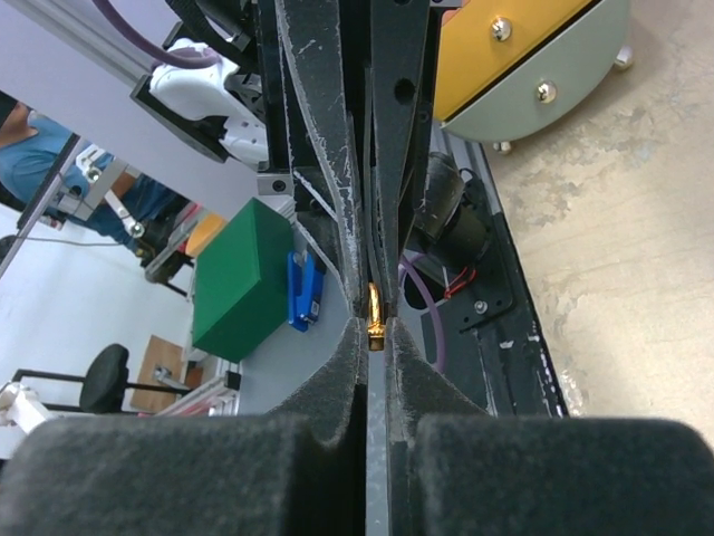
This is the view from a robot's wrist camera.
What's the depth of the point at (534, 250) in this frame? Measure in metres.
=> 0.495
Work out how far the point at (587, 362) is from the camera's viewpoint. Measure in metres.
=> 0.401
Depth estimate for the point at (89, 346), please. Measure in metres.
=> 2.466
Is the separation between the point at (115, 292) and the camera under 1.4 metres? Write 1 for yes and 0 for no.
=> 0
